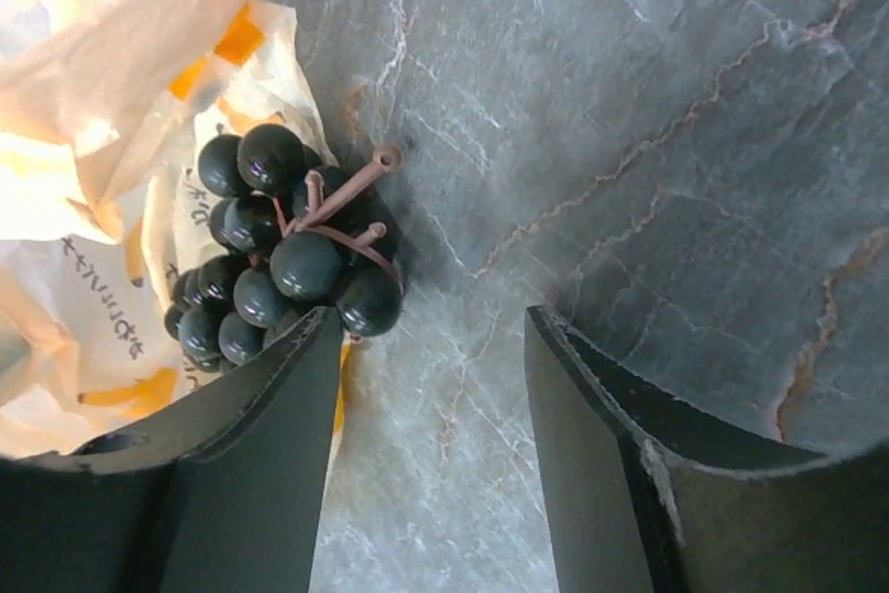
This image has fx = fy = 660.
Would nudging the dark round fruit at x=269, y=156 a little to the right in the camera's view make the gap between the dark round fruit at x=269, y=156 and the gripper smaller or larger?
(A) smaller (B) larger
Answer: A
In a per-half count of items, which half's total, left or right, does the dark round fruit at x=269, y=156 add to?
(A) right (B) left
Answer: B
